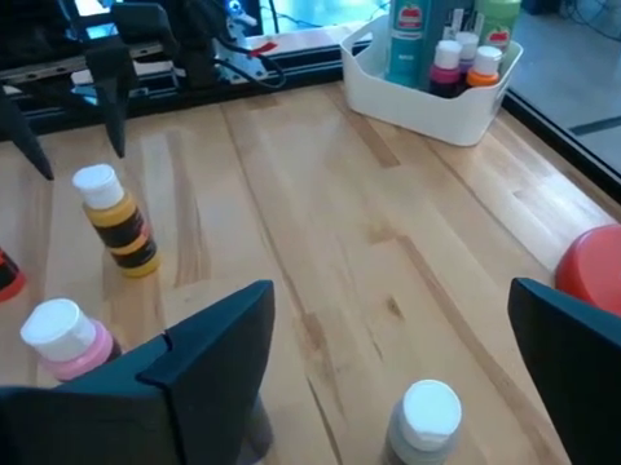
**Question:** Estimate the distance from the camera to the grey white-capped bottle near (423,426). Answer in a sentence.
**Answer:** In camera coordinates, the grey white-capped bottle near (423,426) has a depth of 184 mm.

**Question:** Left or right of the claw is the grey white-capped bottle near (423,426)? Answer in a sentence.
**Answer:** Measured against the claw, the grey white-capped bottle near (423,426) lies right.

